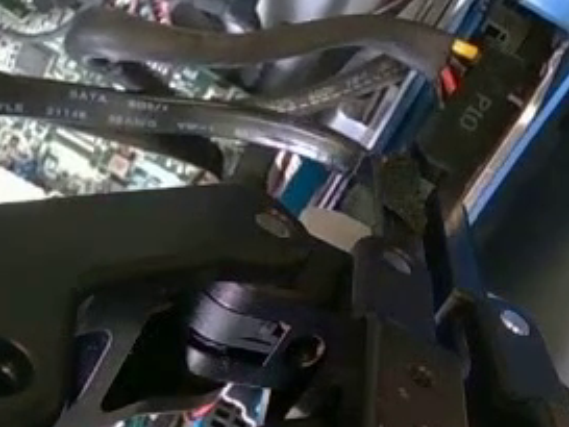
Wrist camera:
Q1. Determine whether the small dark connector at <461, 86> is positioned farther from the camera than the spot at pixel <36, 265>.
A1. yes

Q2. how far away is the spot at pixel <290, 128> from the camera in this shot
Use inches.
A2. Looks like 6.1 inches.

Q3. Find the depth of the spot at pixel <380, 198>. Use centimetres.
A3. Roughly 14.0 centimetres.

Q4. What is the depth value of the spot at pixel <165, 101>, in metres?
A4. I'd say 0.150 metres.

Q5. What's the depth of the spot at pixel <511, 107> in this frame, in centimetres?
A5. Roughly 14.9 centimetres from the viewpoint.

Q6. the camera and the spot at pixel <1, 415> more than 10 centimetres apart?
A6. no

